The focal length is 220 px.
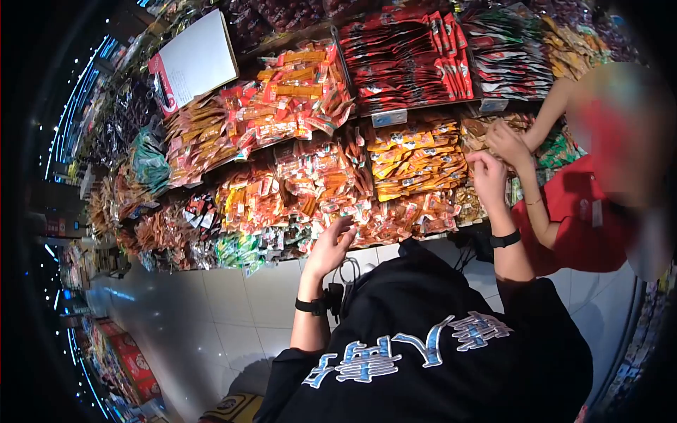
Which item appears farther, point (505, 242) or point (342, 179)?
point (342, 179)

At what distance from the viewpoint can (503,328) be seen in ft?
0.626

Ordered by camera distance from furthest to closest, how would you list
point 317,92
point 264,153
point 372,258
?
point 372,258, point 264,153, point 317,92

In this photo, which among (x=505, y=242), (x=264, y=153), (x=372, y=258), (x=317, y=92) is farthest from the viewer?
(x=372, y=258)

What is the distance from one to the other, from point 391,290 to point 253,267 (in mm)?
823

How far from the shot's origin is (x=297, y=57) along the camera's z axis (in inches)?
16.28

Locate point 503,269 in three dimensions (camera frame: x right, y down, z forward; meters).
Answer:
(0.307, 0.121, 0.352)

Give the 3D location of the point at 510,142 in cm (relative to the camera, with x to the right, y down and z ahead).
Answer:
(36.4, -15.7, 38.5)

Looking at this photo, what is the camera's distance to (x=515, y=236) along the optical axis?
345mm

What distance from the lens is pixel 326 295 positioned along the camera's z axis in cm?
41.7

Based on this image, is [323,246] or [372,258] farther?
[372,258]

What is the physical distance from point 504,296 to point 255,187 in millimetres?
765

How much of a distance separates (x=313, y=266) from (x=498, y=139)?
1.630 feet

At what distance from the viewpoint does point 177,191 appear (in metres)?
0.706

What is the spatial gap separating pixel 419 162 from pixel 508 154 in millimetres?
262

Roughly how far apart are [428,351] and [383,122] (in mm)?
447

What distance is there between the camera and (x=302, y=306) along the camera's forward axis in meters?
0.387

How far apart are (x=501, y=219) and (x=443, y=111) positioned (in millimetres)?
385

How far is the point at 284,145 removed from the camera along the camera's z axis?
648mm

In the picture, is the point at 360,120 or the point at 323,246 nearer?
the point at 323,246

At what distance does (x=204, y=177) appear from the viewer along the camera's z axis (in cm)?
71.3

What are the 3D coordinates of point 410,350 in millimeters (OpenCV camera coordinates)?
(69, 167, 213)

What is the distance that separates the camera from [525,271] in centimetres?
32.0
